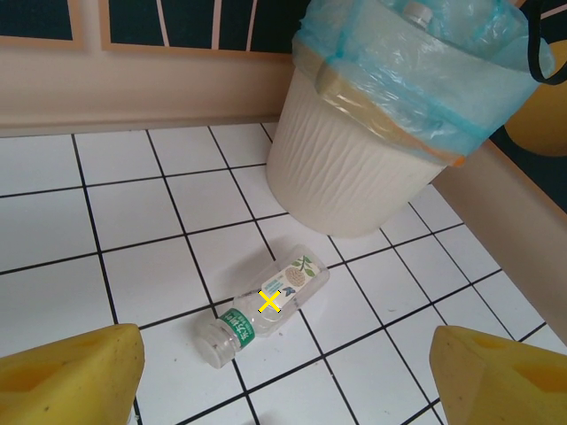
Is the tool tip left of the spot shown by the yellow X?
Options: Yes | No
No
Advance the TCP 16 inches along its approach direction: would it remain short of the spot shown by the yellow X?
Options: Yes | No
No
